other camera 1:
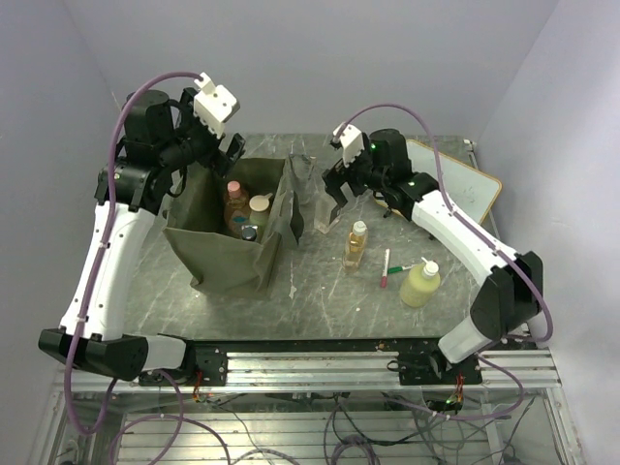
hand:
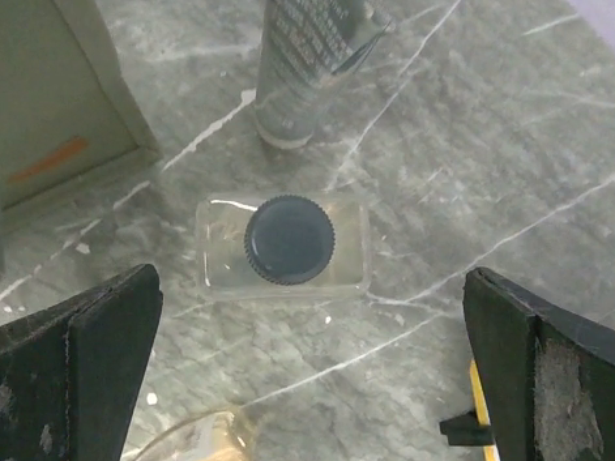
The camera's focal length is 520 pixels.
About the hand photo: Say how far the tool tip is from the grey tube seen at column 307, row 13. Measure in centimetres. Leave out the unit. 14.5
